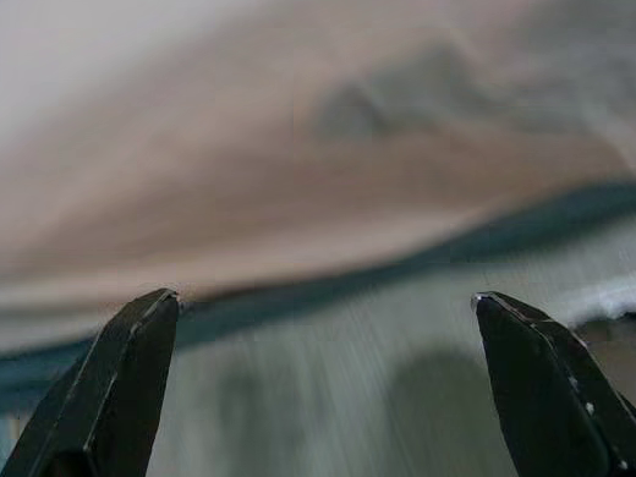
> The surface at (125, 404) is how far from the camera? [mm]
77 mm.
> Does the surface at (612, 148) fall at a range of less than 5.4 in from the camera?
No.
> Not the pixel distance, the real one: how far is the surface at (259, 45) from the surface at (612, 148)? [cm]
17.7 cm.
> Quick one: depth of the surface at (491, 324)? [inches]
4.2 in.
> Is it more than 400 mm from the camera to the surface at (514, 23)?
No.
